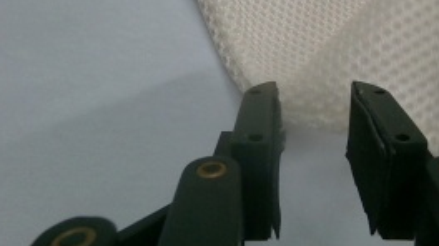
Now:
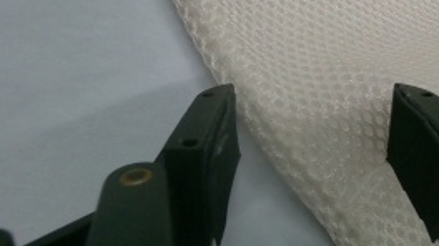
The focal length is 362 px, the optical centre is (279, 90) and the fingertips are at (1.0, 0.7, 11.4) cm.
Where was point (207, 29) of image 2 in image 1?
[227, 35]
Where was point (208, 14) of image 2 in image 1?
[230, 23]
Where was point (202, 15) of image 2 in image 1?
[224, 24]
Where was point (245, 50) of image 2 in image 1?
[254, 54]
